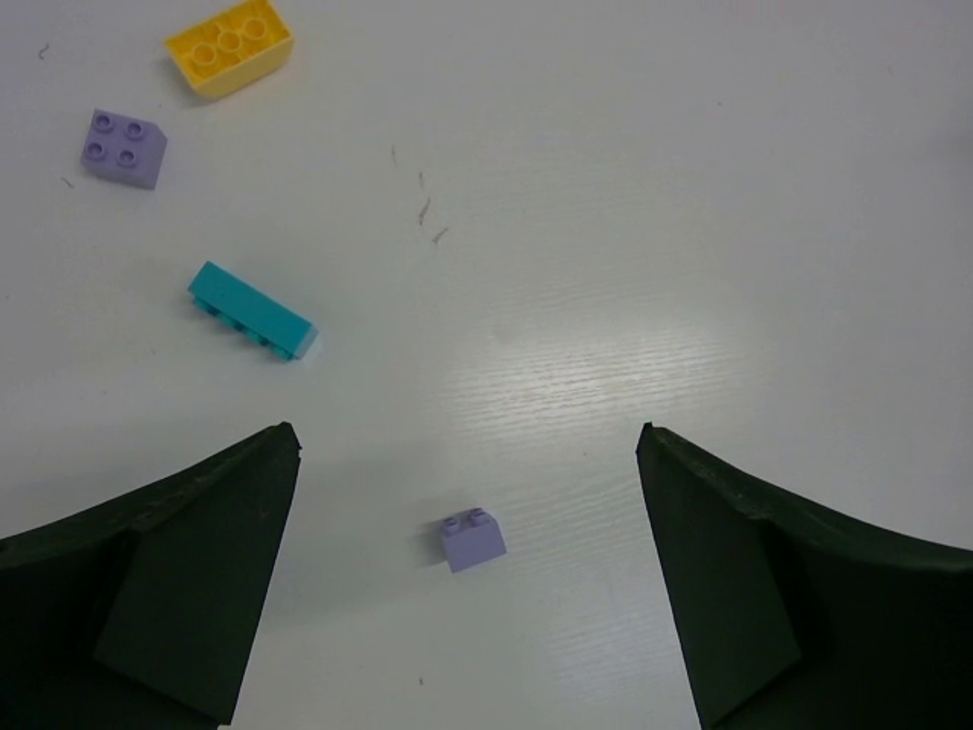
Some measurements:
(1) For a person facing the camera, which one is on their left, the small purple brick at pixel (123, 151) or the small purple lego at pixel (472, 536)?
1. the small purple lego 2. the small purple brick
Solution: 1
(2) Sorting the small purple brick at pixel (123, 151) and the small purple lego at pixel (472, 536) by pixel x in descending order, which comes first, the small purple brick at pixel (123, 151) or the small purple lego at pixel (472, 536)?
1. the small purple brick 2. the small purple lego
Solution: 2
(3) Is the gripper's horizontal pixel coordinate larger or smaller than the cyan lego at pixel (228, 297)'s, when x is measured from the right edge of the camera image?
1. larger 2. smaller
Solution: 2
(4) In photo terms, if a rope tied to the cyan lego at pixel (228, 297) is pulled leftwards, does the cyan lego at pixel (228, 297) move toward the centre or away from the centre?
1. away from the centre 2. toward the centre
Solution: 1
